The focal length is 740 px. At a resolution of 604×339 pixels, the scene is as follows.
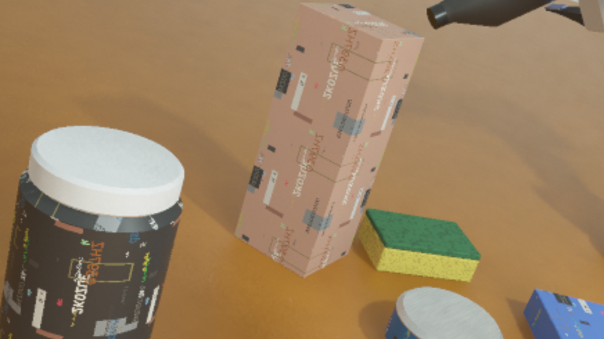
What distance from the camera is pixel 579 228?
35.09 inches

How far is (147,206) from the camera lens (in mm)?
348

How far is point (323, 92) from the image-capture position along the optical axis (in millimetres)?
561

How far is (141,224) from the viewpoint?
1.147ft

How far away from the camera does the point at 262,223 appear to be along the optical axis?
61.6cm

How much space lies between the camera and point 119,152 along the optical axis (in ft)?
1.217

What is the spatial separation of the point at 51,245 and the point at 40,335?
0.162 ft

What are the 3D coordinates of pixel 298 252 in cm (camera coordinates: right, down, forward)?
(-0.2, 6.7, 60.1)

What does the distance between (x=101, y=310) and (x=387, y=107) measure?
301mm

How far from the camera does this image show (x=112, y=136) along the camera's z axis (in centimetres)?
38.6

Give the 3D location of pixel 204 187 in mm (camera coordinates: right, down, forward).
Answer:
(-90, 17, 705)

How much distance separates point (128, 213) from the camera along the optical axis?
344 mm

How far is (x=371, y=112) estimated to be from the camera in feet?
1.858

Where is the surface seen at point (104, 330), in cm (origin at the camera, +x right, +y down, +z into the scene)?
(-9.4, 7.7, 36.5)
